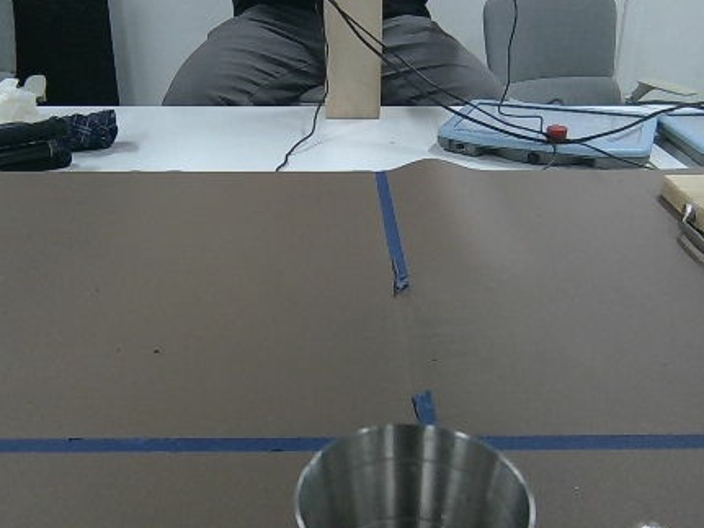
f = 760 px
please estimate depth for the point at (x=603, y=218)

about 607 millimetres

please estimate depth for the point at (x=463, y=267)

about 523 millimetres

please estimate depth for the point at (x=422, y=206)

about 626 millimetres

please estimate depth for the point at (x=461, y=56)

about 1490 millimetres

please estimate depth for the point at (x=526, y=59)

about 2149 millimetres

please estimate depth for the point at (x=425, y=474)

about 174 millimetres

